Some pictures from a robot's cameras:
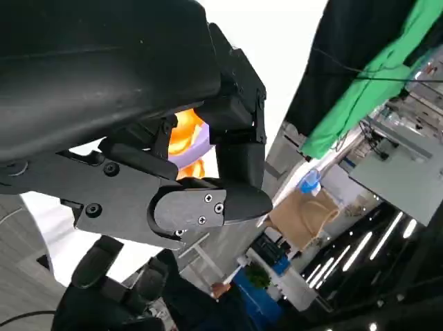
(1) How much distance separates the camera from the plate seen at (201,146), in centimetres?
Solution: Roughly 44.6 centimetres.
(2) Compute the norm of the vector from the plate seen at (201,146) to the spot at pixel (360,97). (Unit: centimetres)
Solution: Roughly 54.5 centimetres.
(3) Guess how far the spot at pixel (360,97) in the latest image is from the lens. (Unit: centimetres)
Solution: Roughly 75.7 centimetres.
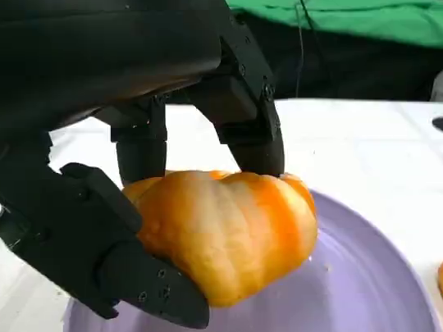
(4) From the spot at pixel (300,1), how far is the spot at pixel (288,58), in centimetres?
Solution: Roughly 12.5 centimetres.
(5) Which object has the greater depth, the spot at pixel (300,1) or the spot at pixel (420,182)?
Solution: The spot at pixel (300,1).
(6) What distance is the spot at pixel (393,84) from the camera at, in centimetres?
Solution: Roughly 62.6 centimetres.
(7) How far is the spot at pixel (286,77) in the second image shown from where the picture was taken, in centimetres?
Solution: Roughly 63.4 centimetres.
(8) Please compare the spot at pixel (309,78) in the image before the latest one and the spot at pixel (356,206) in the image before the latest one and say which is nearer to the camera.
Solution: The spot at pixel (309,78) in the image before the latest one.
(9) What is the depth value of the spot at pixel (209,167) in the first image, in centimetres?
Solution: Roughly 57.5 centimetres.
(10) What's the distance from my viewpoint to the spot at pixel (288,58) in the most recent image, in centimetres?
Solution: Roughly 61.7 centimetres.
